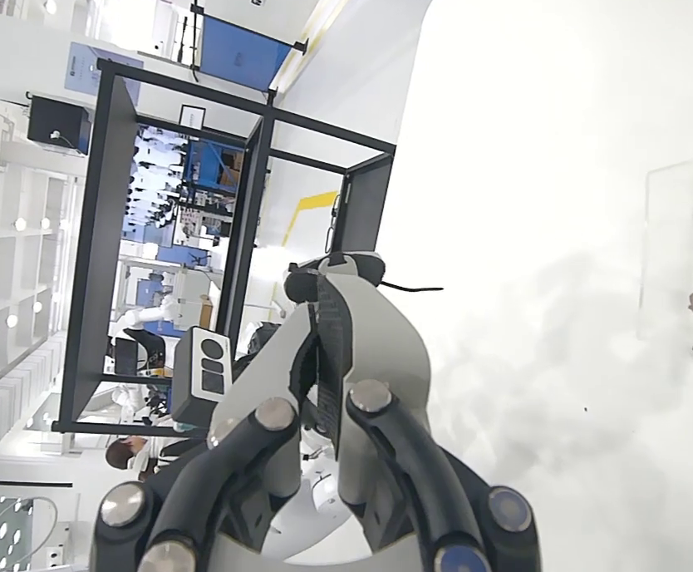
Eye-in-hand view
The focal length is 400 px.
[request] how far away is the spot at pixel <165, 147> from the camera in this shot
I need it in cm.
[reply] 393.1 cm
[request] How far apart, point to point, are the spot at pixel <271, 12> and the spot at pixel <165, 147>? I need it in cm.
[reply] 164.7 cm
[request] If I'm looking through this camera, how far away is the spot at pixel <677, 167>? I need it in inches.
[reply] 9.8 in
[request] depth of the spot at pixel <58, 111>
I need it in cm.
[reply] 379.2 cm
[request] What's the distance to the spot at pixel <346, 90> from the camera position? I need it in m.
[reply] 2.765 m
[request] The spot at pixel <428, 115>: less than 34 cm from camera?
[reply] no
